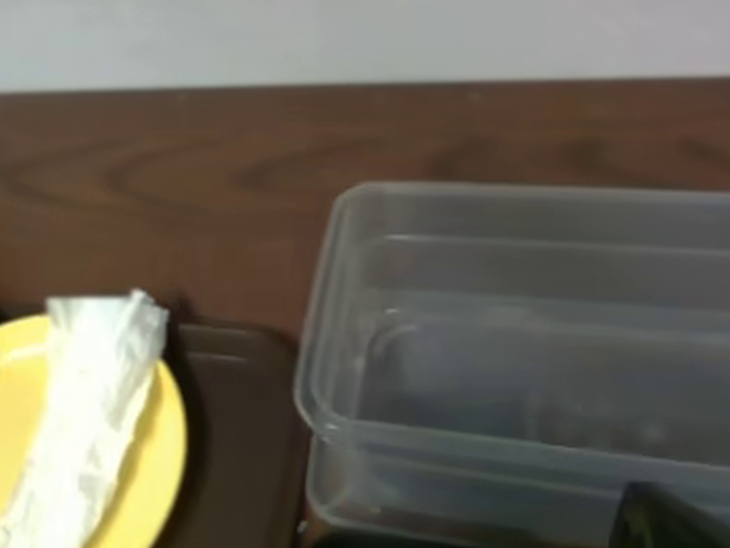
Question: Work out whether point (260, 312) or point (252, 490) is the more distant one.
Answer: point (260, 312)

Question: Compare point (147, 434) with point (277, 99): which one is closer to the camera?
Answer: point (147, 434)

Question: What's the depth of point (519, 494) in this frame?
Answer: 31.3 cm

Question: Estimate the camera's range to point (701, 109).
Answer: 50.4 cm

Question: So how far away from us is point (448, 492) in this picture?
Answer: 32.9 cm

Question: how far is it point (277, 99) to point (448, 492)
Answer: 34.0 cm

